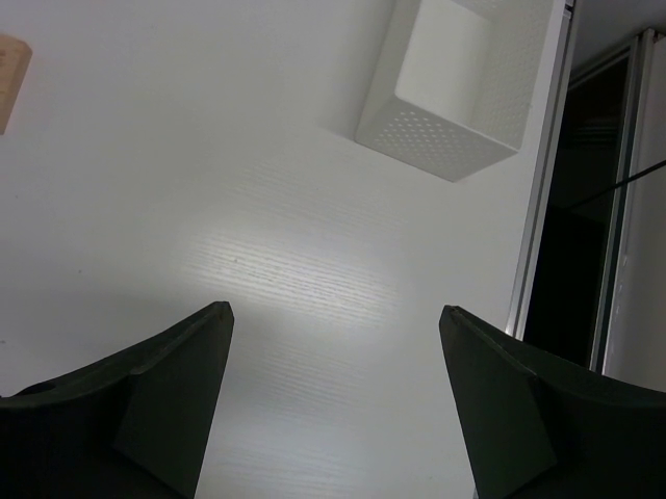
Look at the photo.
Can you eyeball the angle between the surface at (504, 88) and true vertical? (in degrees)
2
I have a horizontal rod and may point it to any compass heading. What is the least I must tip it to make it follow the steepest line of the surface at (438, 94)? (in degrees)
1
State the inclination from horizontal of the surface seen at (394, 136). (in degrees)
89
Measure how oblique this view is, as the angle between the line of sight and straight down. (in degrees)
16
